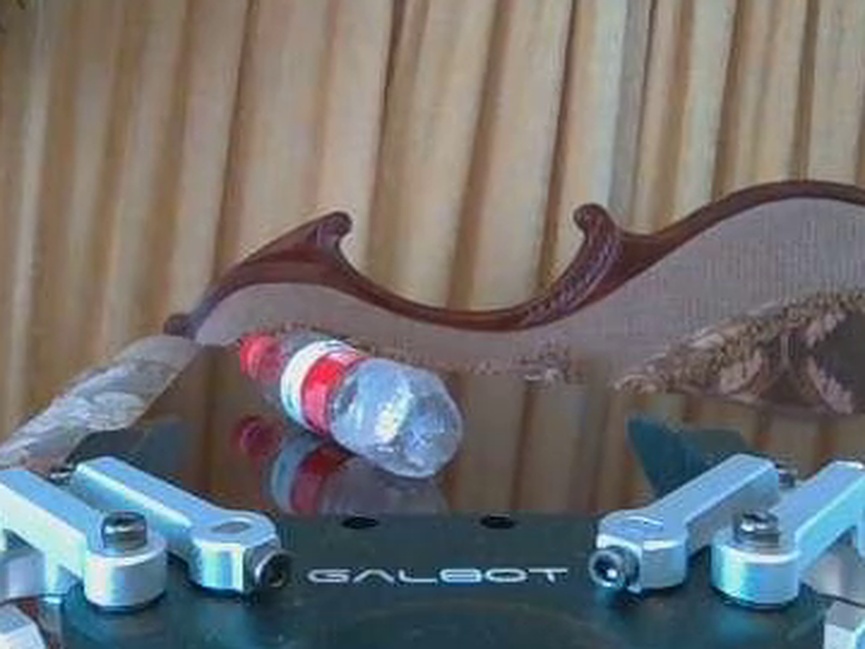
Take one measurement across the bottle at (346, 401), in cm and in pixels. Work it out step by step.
Physical size ~ 5.5 cm
Endpoints: (334, 438), (364, 354)
Size in pixels = sqrt((364 - 334)**2 + (438 - 354)**2) = 89 px
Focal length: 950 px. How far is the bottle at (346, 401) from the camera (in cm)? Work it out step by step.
Depth = focal length * physical size / size in pixels = 950 * 5.5 / 89 = 58.7 cm
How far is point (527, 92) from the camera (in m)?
2.58
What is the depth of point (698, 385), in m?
1.79
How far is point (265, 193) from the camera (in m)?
2.60
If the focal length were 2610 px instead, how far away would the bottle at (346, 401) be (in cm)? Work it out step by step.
Depth = focal length * physical size / size in pixels = 2610 * 5.5 / 89 = 161.3 cm
